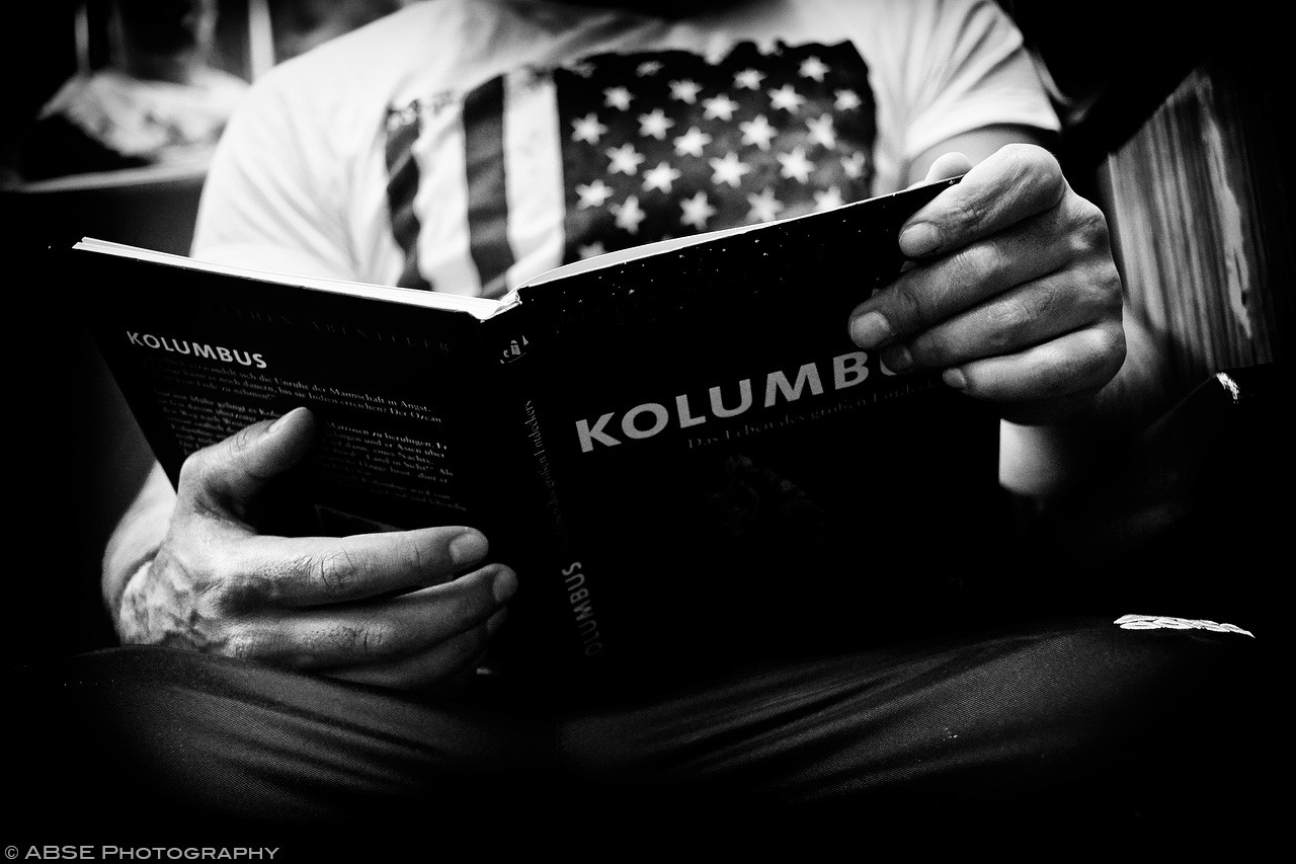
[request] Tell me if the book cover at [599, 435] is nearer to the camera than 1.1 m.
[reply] yes
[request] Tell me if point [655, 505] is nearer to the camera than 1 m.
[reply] yes
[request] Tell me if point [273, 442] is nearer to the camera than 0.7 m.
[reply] yes
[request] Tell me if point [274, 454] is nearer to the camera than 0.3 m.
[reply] no
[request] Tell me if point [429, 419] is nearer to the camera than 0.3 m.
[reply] no
